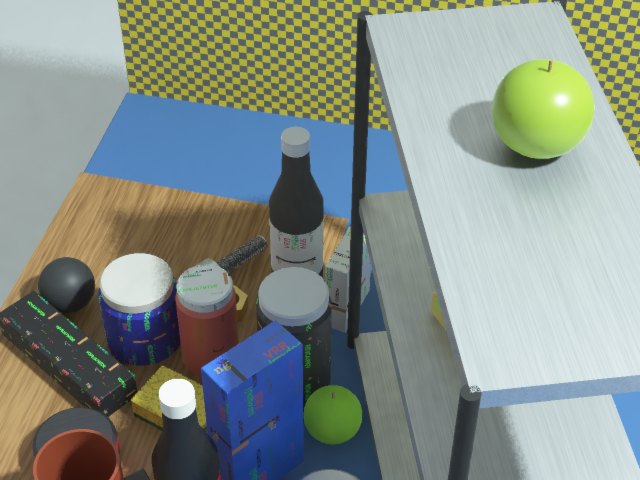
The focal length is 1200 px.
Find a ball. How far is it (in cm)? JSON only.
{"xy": [67, 284], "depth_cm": 134.4}
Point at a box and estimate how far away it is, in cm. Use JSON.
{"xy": [67, 354], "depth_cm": 129.8}
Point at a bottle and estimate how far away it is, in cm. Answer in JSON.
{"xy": [296, 208], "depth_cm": 129.5}
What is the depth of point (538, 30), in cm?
103.1
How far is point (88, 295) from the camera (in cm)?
136.3
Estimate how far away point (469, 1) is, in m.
1.497
